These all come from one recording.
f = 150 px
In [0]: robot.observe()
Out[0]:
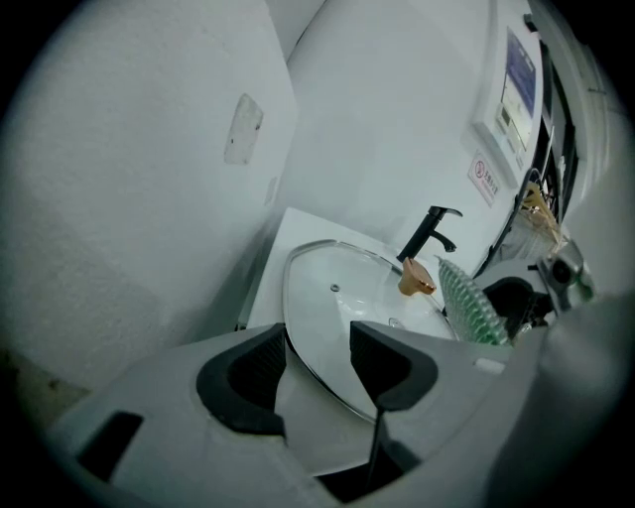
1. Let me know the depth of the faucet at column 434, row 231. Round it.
34 centimeters
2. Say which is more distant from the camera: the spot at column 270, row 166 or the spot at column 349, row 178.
the spot at column 349, row 178
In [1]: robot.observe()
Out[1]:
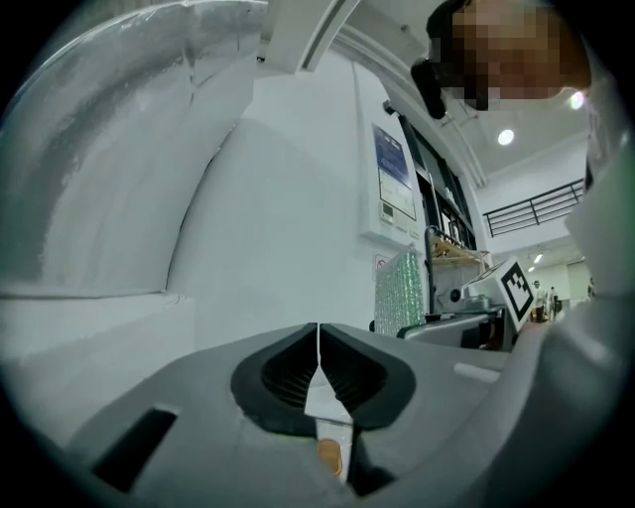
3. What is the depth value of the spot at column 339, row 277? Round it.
51 centimeters
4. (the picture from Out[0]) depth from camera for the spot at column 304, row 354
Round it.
12 centimeters
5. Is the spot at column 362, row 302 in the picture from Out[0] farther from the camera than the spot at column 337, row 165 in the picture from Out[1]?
no
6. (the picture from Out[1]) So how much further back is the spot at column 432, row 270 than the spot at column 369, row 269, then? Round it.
13 centimeters
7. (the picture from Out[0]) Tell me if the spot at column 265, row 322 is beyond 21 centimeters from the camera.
no
